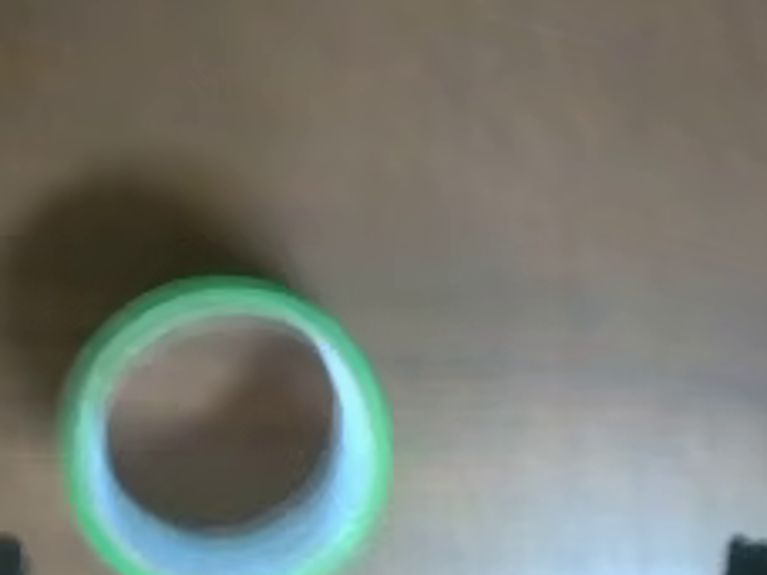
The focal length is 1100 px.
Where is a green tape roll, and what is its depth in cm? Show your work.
Pixel: (233, 569)
Endpoints: (62, 447), (388, 447)
Span in pixels = 388 - 62 = 326 px
True span ≈ 9.7 cm
Distance from the camera = focal length × true span / span in pixels = 1100 × 9.7 / 326 = 32.7 cm
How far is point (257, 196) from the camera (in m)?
0.354
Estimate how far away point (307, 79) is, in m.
0.358
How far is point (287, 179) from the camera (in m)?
0.356
